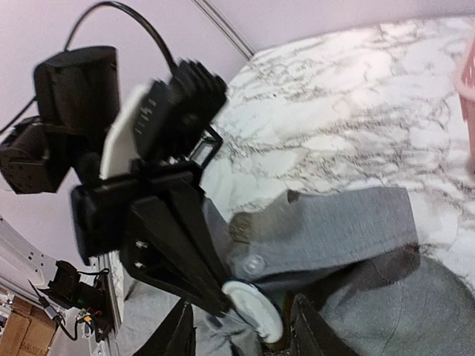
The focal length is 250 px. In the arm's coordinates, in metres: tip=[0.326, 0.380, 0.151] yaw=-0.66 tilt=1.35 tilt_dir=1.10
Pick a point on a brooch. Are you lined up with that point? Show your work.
Brooch: at (253, 308)
Spot straight below the gripper: (274, 318)
Offset right in the image ≈ -0.011 m
Offset up in the image ≈ 0.007 m
Image right, in the arm's axes = (cos(yaw), sin(yaw)) = (cos(-0.66), sin(-0.66)) = (0.790, -0.613)
Image up, in the arm's axes = (-sin(yaw), cos(yaw)) = (0.613, 0.790)
Move = offset right * image right + offset up * image up = -0.011 * (0.790, -0.613) + 0.007 * (0.613, 0.790) = (-0.004, 0.012) m
New position = tip + move = (0.326, 0.380) + (-0.004, 0.012) = (0.322, 0.392) m
Length of the move = sqrt((-0.004)^2 + 0.012^2) = 0.013 m
Lined up (within 0.02 m)? 0.013 < 0.02, so yes
